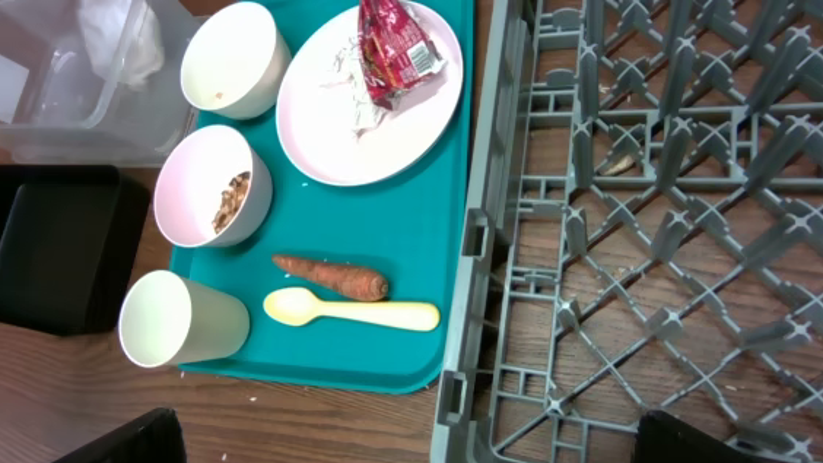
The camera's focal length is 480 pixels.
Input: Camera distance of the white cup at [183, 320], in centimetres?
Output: 36.8
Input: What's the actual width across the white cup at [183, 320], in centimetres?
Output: 6.8
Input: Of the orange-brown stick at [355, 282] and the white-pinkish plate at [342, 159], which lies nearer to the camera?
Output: orange-brown stick
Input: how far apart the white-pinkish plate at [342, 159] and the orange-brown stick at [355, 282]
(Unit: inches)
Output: 5.0
